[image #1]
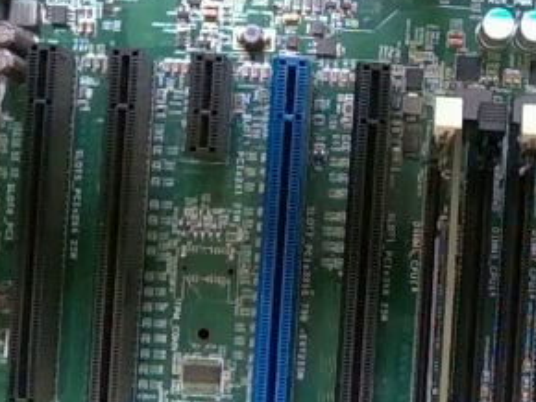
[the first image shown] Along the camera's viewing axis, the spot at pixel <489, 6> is 18.7cm out.
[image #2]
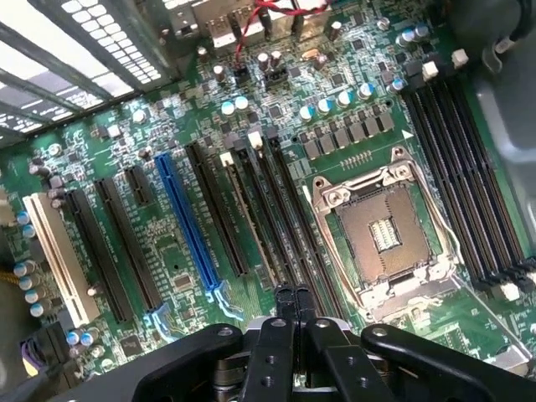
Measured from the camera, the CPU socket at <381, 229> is 21.6cm away.
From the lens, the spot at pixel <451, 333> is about 21.9cm away.
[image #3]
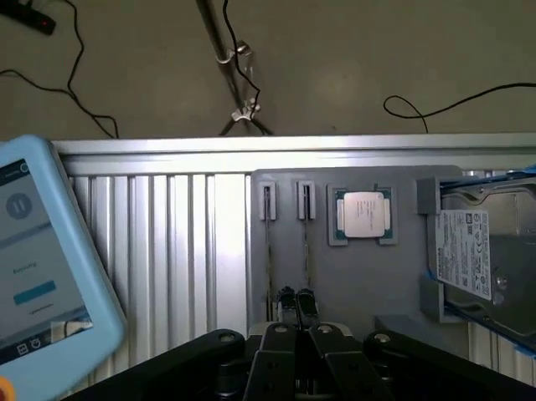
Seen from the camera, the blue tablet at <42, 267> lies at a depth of 29.0cm.
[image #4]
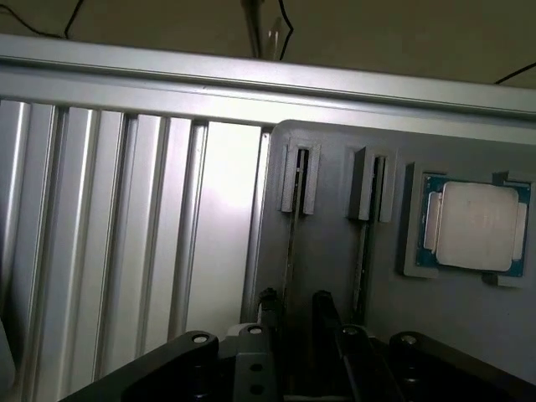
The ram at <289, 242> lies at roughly 17.3cm from the camera.
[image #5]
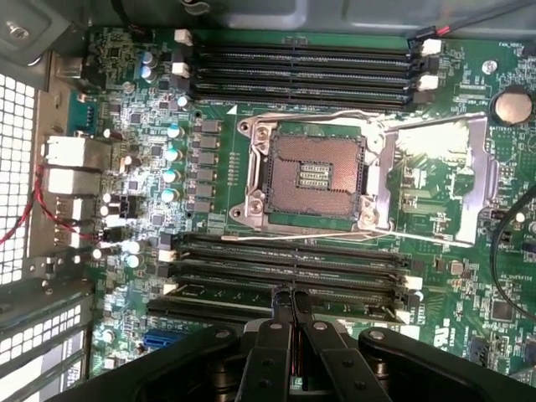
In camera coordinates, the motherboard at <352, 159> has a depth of 20.4cm.
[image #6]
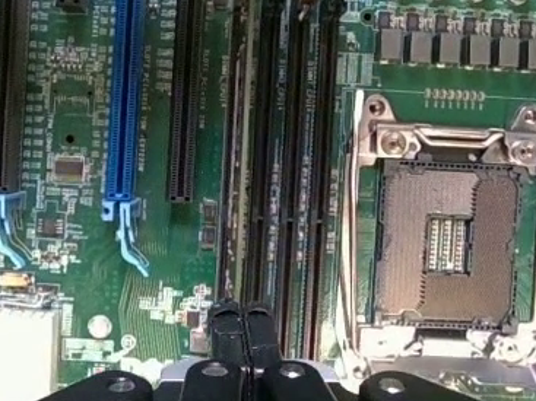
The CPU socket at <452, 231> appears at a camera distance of 21.4cm.
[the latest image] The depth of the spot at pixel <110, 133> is 18.8cm.
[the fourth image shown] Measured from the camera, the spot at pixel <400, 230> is 17.3cm away.
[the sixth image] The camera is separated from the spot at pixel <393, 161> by 20.7cm.
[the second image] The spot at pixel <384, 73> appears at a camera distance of 21.3cm.
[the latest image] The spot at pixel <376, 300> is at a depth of 21.0cm.
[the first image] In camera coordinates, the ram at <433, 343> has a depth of 17.8cm.
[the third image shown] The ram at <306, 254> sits 31.7cm from the camera.
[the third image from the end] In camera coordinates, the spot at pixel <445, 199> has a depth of 16.1cm.
